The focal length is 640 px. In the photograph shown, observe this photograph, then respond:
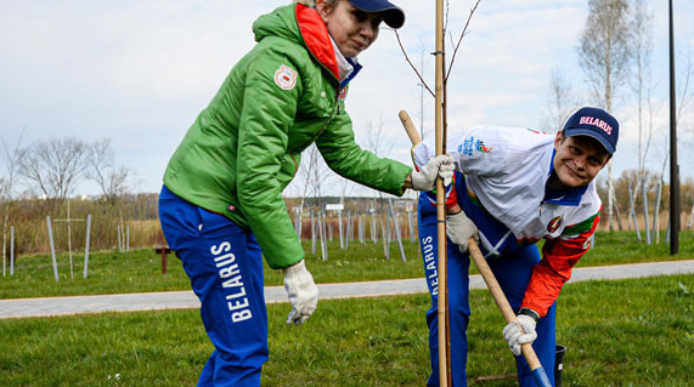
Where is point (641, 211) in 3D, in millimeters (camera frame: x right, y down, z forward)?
(14867, 909, 31379)

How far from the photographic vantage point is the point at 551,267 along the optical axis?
3.13 m

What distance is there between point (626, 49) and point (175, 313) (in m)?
22.0

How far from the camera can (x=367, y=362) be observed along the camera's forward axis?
4940mm

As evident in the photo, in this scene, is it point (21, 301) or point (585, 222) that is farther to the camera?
point (21, 301)

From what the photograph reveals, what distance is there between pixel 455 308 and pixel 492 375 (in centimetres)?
141

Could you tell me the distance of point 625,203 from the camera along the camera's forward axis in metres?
36.1

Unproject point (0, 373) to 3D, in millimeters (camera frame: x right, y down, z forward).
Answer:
(-2644, 1381, 4988)

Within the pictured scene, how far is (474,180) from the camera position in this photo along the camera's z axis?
319cm

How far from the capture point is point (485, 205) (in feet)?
10.3

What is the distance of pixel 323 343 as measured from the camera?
5.50 m

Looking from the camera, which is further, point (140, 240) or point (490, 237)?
point (140, 240)

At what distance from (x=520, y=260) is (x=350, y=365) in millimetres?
2032

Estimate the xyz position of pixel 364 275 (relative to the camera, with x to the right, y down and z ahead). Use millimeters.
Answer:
(299, 1422, 10901)

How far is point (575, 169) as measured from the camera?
285cm

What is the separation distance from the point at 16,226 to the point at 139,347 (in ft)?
68.9

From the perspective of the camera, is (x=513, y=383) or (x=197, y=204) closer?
(x=197, y=204)

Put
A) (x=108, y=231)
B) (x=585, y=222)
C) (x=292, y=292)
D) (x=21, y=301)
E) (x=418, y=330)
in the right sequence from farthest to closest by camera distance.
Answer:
(x=108, y=231)
(x=21, y=301)
(x=418, y=330)
(x=585, y=222)
(x=292, y=292)

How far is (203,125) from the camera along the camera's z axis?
2433 mm

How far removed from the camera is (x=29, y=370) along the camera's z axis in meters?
5.04

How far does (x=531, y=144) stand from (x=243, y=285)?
1.56m

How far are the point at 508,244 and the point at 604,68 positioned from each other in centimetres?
2272

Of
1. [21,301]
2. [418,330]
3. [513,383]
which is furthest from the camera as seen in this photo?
[21,301]
